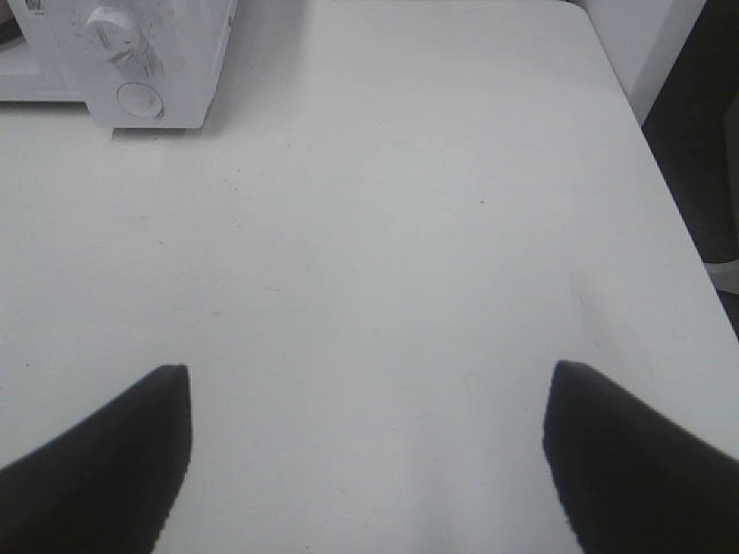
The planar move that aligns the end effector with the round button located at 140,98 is 0.18 metres to the left and 0.02 metres up.
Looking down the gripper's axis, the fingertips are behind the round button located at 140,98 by 0.39 metres.
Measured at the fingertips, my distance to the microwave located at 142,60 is 0.41 metres.
